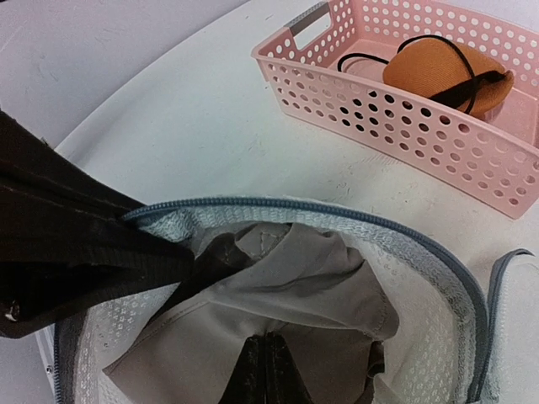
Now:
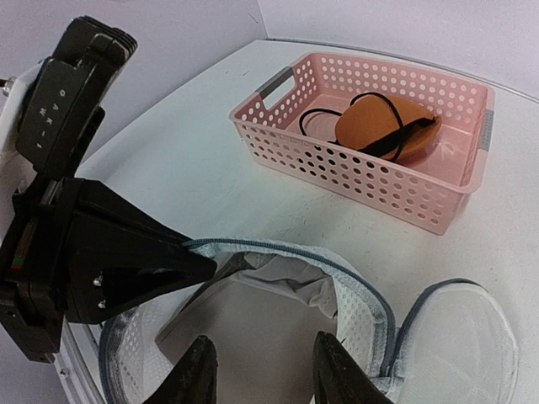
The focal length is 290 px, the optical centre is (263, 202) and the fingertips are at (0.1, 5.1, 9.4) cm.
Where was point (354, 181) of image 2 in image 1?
[417, 140]
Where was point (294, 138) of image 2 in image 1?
[339, 79]
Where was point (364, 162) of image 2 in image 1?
[436, 116]
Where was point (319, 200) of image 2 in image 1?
[366, 163]
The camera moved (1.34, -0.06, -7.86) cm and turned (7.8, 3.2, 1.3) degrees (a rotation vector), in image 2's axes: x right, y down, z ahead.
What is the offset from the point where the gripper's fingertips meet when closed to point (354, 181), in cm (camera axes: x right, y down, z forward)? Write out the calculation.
Same point in image 1: (417, 140)
Lens distortion: too large to triangulate
Estimated depth ~ 29.2 cm
Right of the camera ~ 9.5 cm
Down from the camera ~ -2.2 cm
From the fingertips = (right, down, depth) - fingertips = (9.5, -2.2, 29.2) - (0.1, 5.1, 9.4) = (9.4, -7.3, 19.8) cm
Is that point where the fingertips would close? no
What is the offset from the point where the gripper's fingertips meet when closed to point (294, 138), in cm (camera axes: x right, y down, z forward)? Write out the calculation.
Same point in image 1: (339, 79)
Lens distortion: too large to triangulate
Estimated depth ~ 29.6 cm
Right of the camera ~ 3.2 cm
Down from the camera ~ -6.7 cm
From the fingertips = (right, down, depth) - fingertips = (3.2, -6.7, 29.6) - (0.1, 5.1, 9.4) = (3.1, -11.8, 20.2) cm
Is that point where the fingertips would close? no
